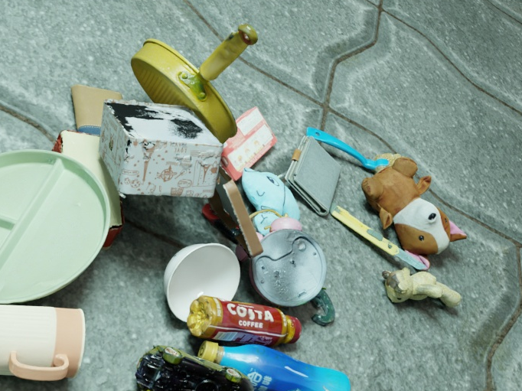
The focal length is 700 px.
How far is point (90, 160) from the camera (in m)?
0.953
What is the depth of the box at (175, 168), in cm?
97.5
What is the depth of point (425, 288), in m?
1.192
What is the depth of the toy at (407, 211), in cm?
128.7
